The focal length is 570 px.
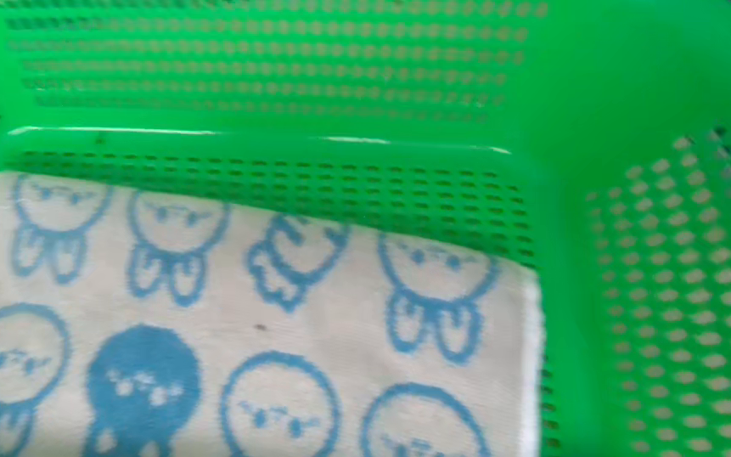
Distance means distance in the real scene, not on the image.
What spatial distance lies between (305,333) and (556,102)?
151mm

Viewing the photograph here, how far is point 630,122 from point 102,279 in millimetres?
236

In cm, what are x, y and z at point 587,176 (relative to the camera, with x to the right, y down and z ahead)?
(9.5, -2.4, 30.8)

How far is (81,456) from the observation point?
218 mm

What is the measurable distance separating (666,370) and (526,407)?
51 mm

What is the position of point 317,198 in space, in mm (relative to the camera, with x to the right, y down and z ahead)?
(-27, -15, 301)

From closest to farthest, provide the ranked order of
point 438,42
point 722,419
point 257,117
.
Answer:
point 722,419, point 438,42, point 257,117

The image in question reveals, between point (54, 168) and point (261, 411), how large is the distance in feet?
0.532

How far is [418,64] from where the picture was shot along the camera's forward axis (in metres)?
0.284

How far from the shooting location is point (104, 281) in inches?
9.73

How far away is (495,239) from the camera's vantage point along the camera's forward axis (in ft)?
1.021

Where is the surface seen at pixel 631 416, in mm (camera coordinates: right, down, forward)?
(98, 69, 277)

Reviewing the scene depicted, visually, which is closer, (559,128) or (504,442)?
(504,442)

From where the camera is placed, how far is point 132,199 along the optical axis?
0.854 ft

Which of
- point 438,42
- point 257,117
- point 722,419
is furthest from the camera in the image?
point 257,117

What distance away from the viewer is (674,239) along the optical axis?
26.9 cm

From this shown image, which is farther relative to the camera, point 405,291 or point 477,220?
point 477,220

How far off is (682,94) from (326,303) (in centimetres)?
15.3

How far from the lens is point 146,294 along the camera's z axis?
250 millimetres

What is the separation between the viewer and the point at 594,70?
0.917ft

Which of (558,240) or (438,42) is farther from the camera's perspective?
(558,240)

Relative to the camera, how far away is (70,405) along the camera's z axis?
0.224 m

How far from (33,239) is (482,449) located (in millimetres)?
212
